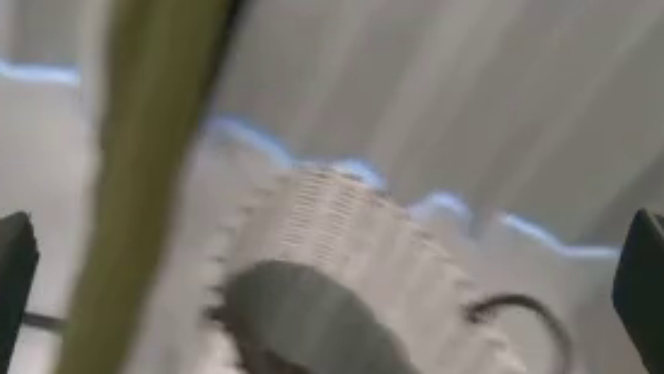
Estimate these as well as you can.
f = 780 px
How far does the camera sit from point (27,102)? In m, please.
~1.45 m.
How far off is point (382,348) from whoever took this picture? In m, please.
~0.99 m.
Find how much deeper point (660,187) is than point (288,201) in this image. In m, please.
~0.75 m.
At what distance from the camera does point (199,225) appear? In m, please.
~1.41 m.
